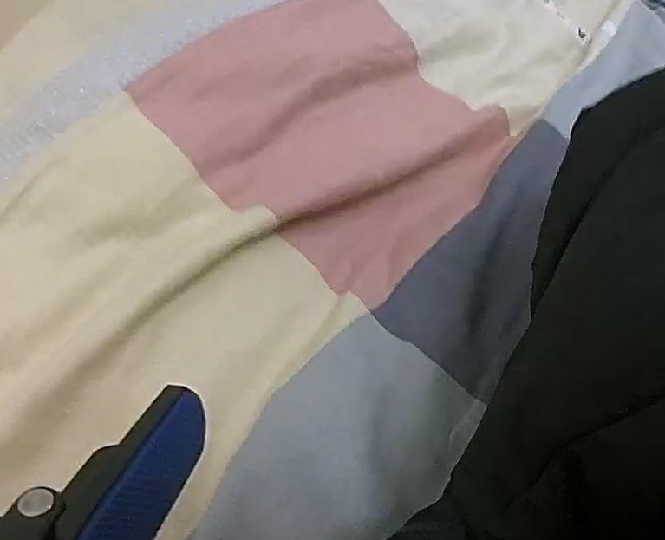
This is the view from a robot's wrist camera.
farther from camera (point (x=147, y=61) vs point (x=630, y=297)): Point (x=147, y=61)
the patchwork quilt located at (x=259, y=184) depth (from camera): 238 millimeters
